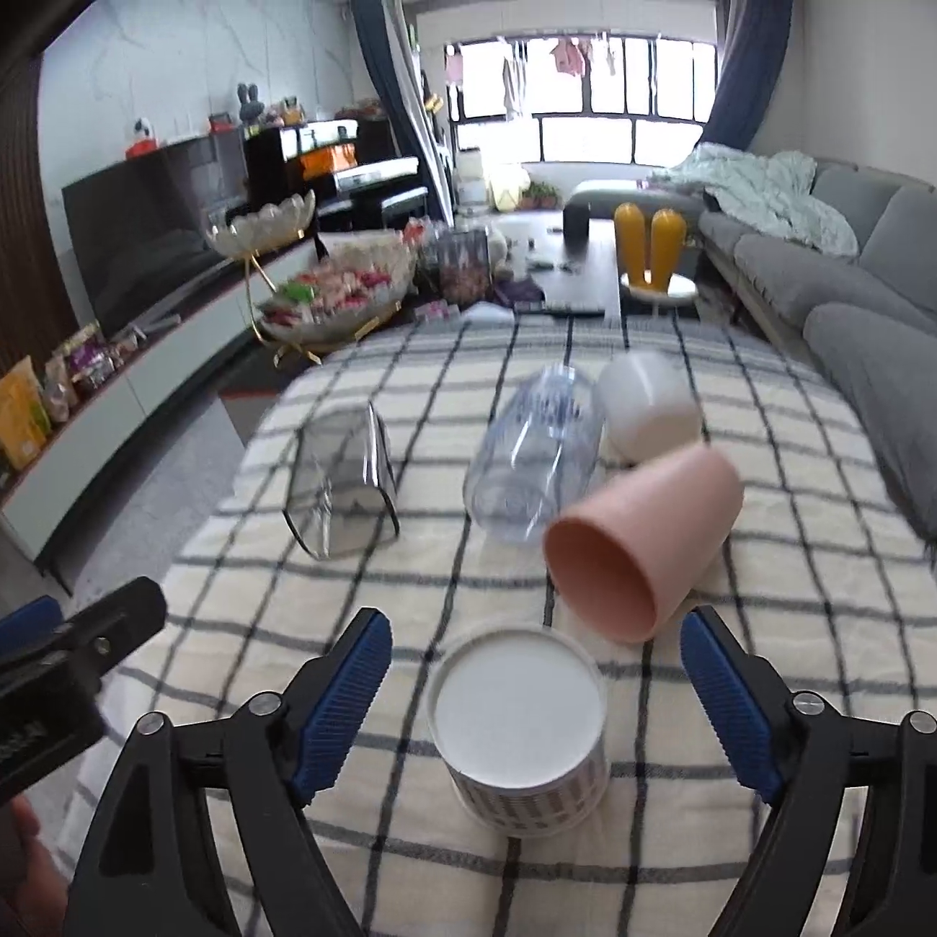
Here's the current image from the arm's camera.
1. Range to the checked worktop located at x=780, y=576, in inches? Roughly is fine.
~10 in
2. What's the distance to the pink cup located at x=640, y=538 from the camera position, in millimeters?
~190 mm
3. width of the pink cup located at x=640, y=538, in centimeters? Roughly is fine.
~7 cm
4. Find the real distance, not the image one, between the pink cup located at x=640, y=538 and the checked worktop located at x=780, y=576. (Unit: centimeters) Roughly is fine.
~13 cm
